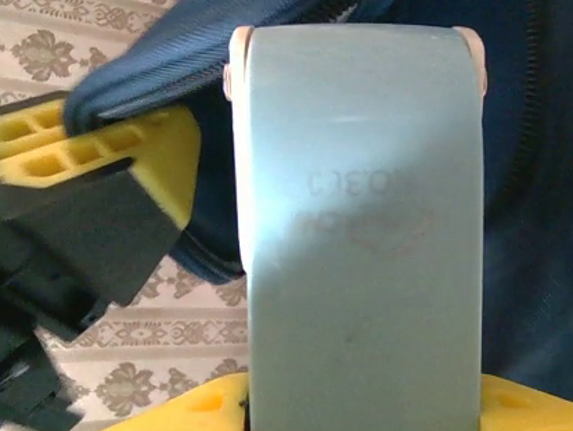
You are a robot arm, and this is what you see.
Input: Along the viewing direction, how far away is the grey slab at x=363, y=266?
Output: ~7.1 cm.
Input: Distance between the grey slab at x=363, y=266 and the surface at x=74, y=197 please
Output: ~11.3 cm.
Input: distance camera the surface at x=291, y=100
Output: ~7.2 cm.
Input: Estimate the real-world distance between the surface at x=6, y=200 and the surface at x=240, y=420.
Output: ~11.2 cm.
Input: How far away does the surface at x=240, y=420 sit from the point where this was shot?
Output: ~7.6 cm.
